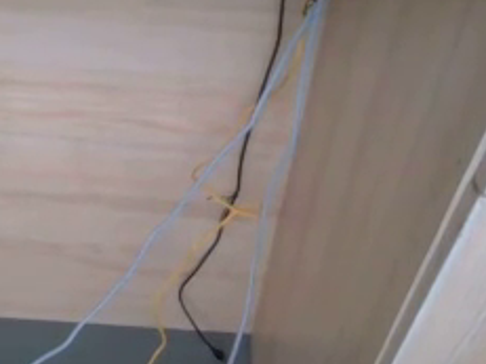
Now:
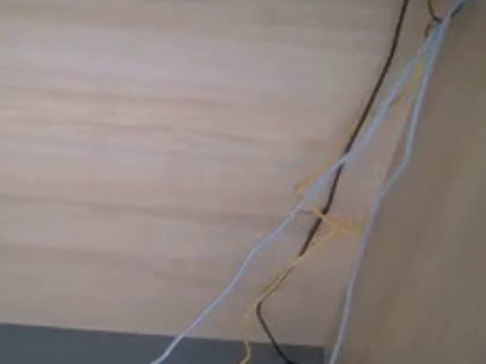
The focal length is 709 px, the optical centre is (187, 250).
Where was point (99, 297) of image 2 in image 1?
[22, 285]
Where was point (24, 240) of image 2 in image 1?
out of view
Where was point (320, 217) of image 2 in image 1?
[226, 203]
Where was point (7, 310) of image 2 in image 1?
out of view
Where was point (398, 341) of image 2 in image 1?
[292, 324]
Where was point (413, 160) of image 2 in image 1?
[305, 142]
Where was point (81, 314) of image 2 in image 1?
[6, 302]
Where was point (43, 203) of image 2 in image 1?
out of view
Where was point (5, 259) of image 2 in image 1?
out of view
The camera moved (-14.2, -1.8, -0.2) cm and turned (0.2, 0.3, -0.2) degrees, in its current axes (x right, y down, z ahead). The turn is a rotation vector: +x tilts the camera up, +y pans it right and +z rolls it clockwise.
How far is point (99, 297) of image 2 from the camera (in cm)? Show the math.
Match in image 1: (22, 285)
Lens distortion: small
Without the rotation = (22, 285) rotated by (-0.2, -0.3, 0.2) degrees = (18, 287)
Shift in x = 18 − 99 = -81 px
Pixels from centre = 18 − 187 = -169 px
Depth = (focal length × move right − pixels from centre × move ahead) / shift = (709 × (-14.2) − (-169) × (-0.2)) / (-81) = (-10067.8 − 33.8) / (-81) = -10101.6 / (-81) = 124.7 cm
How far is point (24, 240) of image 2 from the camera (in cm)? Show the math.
Match in image 1: out of view, so can't triangulate
Estimated depth ≈ 114.9 cm
